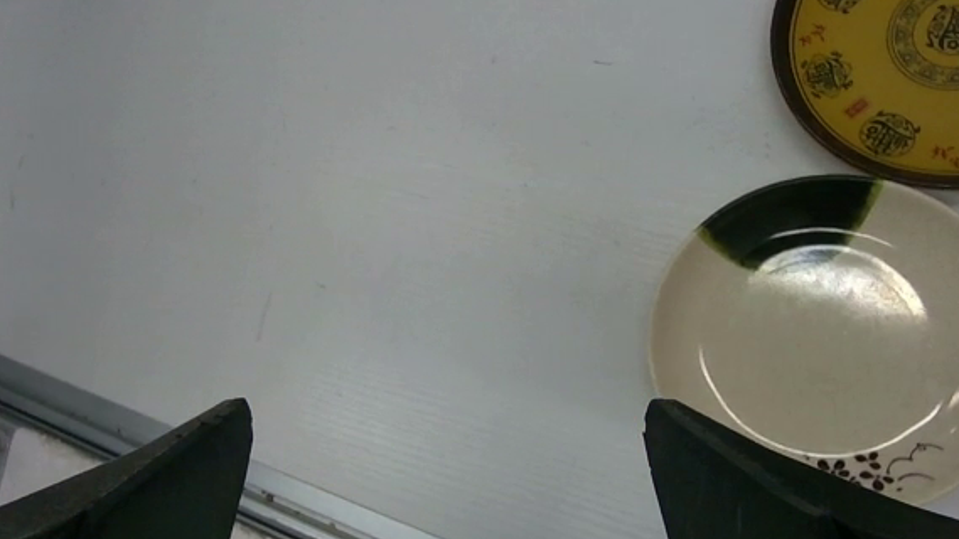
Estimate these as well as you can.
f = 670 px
Is the cream plate at pixel <818, 325> closer to the right or left edge of the photo? Right.
Turn this picture through a half turn: is the cream plate at pixel <818, 325> then on the left or right of it? Left.
